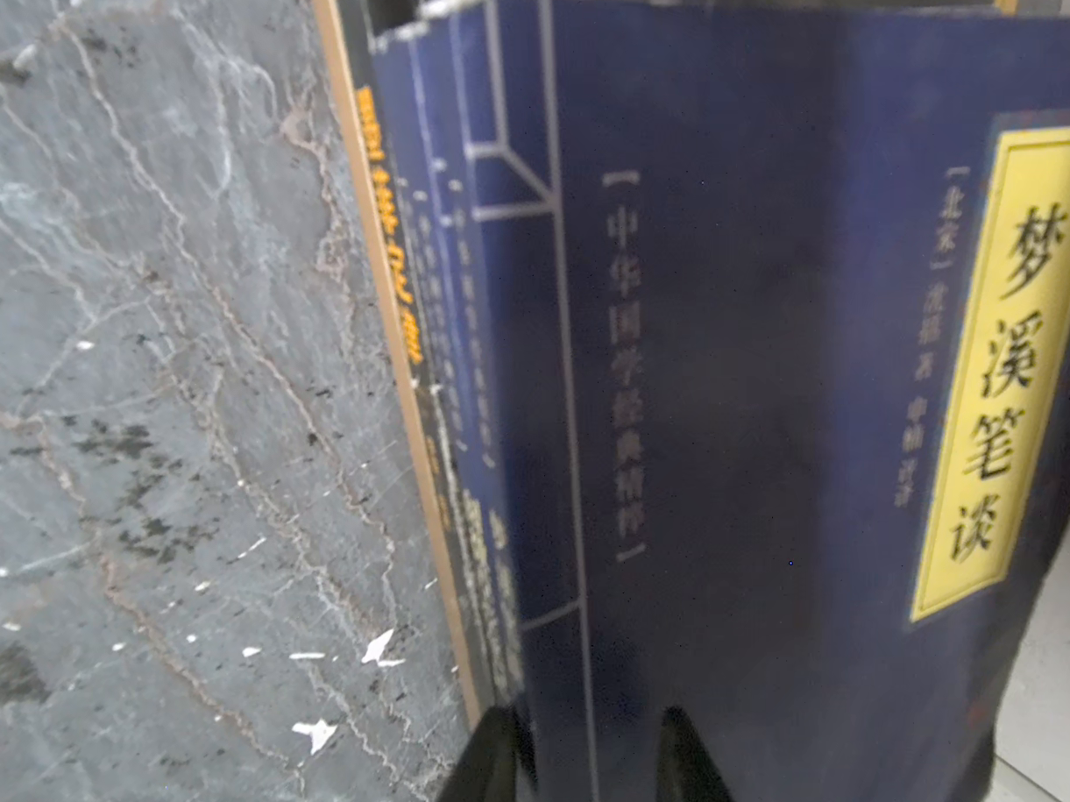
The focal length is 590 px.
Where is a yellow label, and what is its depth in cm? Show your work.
Pixel: (1055, 165)
Edges: (942, 608), (1063, 127)
Apparent size = √((1063 − 942)² + (608 − 127)²) = 496 px
Real size ≈ 9.0 cm
Distance = focal length × real size ÷ apparent size = 590 × 9.0 ÷ 496 = 10.7 cm
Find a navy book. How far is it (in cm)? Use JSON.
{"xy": [780, 237], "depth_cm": 7.8}
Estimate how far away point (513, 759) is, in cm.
8.4
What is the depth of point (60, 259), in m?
0.101
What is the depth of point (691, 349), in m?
0.077
